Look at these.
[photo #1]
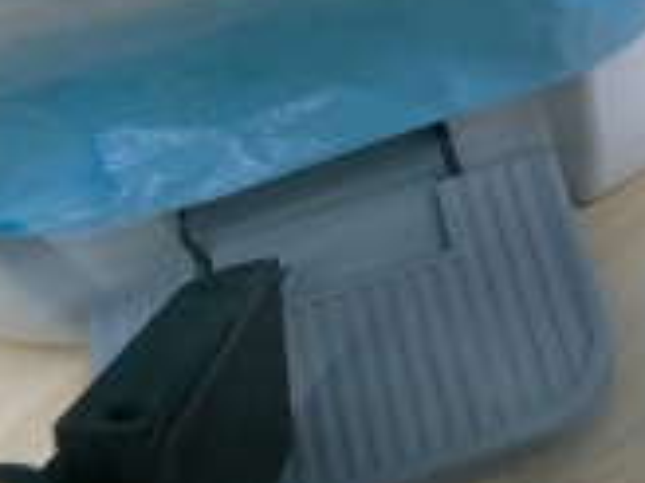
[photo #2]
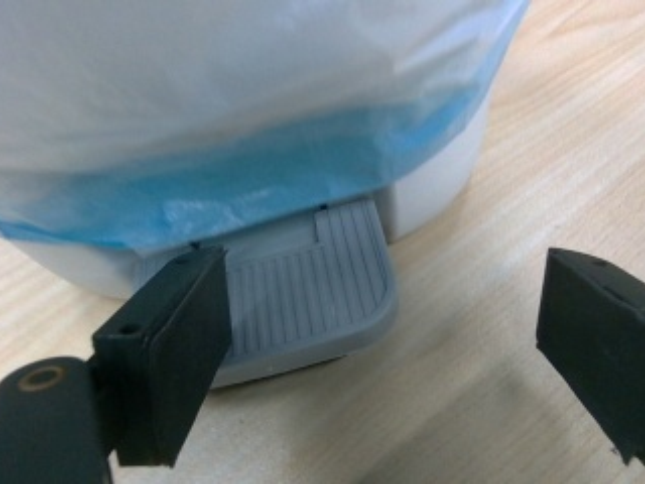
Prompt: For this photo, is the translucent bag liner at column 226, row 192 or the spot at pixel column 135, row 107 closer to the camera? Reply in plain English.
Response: From the camera's viewpoint, the closer of the translucent bag liner at column 226, row 192 and the spot at pixel column 135, row 107 is the spot at pixel column 135, row 107.

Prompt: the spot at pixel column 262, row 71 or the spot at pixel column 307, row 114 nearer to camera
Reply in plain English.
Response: For the spot at pixel column 262, row 71 versus the spot at pixel column 307, row 114, closer to the camera is the spot at pixel column 262, row 71.

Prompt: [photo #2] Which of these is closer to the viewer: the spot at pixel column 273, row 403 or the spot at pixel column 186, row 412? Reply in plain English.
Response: Looking at the spot at pixel column 273, row 403 and the spot at pixel column 186, row 412, what sits nearer the lens is the spot at pixel column 186, row 412.

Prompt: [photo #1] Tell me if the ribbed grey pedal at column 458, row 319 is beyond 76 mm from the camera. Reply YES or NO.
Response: YES

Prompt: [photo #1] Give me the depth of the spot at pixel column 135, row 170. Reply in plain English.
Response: By my estimate, the spot at pixel column 135, row 170 is 103 mm from the camera.

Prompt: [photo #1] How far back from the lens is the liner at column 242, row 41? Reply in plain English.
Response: From the lens, the liner at column 242, row 41 is about 92 mm away.

